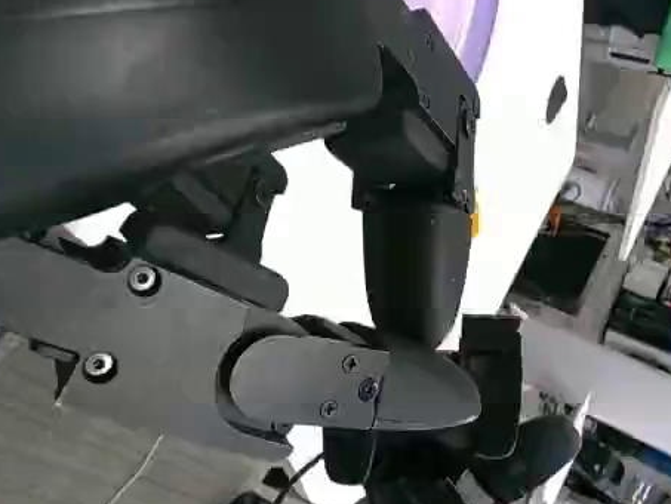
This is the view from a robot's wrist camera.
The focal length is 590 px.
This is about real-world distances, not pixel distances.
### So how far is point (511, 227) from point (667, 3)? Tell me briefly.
~0.472 m

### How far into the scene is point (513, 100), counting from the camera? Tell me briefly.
About 0.571 m from the camera.

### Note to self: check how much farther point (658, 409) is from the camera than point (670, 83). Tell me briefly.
Roughly 1.440 m farther from the camera.

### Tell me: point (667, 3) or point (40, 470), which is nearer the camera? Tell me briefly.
Point (667, 3), I think.

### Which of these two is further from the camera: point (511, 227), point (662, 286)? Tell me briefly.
Point (662, 286), it's more distant.

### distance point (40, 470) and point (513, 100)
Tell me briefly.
Just about 1.134 m.

